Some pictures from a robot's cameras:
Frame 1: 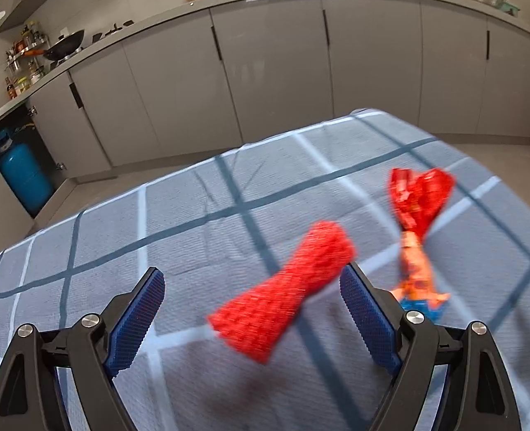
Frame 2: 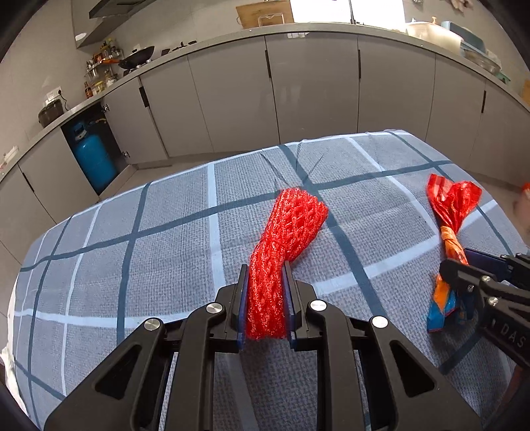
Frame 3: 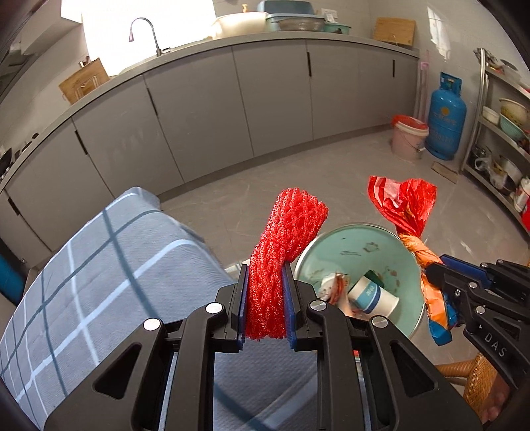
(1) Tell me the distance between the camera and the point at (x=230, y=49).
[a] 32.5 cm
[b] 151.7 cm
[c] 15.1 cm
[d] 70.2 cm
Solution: d
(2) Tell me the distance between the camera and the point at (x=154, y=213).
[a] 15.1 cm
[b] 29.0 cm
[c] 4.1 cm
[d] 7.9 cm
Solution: b
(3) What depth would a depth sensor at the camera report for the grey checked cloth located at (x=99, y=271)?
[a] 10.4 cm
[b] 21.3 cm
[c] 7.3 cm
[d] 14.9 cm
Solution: b
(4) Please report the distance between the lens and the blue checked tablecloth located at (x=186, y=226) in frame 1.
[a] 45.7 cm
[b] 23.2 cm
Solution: b
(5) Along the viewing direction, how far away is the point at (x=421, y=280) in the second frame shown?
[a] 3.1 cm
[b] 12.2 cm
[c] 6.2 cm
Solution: b
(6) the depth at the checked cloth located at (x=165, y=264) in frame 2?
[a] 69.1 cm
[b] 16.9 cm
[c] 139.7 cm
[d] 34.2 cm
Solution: b
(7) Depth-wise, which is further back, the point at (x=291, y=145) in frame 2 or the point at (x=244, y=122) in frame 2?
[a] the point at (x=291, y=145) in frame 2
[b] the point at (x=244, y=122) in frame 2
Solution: b
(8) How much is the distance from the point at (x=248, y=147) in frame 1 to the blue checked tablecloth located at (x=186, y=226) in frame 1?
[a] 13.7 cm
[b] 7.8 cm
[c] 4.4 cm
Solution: a
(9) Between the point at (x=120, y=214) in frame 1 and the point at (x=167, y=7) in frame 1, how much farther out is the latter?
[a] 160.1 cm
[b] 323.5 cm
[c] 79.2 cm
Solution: c
